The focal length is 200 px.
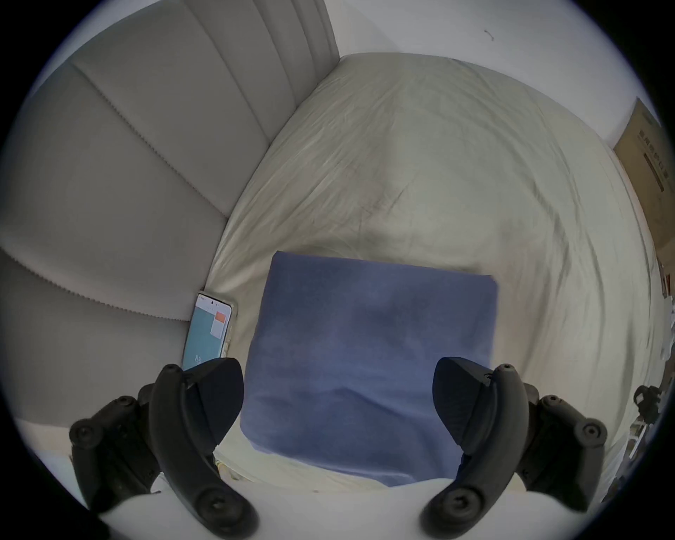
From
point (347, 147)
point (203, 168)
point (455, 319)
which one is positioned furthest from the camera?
point (347, 147)

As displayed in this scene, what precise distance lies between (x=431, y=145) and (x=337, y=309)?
25.9 cm

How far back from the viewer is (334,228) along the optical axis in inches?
8.54

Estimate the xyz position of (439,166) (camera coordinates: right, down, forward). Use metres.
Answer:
(0.133, -0.137, 0.219)

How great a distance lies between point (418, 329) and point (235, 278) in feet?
0.680

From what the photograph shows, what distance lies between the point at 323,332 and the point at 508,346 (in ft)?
0.625

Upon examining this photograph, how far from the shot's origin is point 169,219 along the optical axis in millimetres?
170

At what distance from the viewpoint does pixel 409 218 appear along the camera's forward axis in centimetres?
20.5

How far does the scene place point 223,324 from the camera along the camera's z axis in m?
0.197

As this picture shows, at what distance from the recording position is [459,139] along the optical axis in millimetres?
228

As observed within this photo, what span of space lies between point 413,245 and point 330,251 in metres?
0.087

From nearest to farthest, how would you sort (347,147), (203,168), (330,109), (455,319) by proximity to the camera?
(455,319) → (203,168) → (347,147) → (330,109)

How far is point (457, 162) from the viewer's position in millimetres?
216

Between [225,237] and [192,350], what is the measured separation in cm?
15.6

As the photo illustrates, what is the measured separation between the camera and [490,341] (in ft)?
0.474

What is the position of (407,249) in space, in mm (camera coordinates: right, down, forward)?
(72, -22, 196)

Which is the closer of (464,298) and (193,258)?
(464,298)

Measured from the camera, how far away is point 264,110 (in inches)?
10.43

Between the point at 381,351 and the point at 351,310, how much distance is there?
0.044 meters

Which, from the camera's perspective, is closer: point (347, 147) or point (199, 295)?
point (199, 295)

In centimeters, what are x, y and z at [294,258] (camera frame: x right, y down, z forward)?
(-4.4, -1.3, 19.9)

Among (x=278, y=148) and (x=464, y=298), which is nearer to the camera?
(x=464, y=298)

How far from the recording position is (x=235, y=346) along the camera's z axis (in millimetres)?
193
